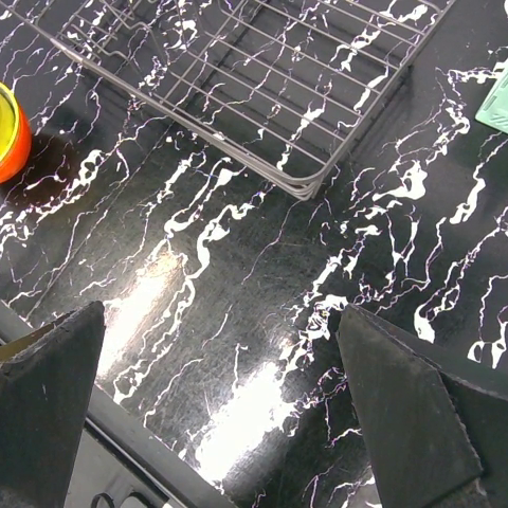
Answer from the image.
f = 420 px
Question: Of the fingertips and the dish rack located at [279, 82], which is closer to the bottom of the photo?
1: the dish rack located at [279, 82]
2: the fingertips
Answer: 2

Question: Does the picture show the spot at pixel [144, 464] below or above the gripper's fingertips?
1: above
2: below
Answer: 2

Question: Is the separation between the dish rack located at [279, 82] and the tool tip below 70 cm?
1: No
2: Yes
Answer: 2

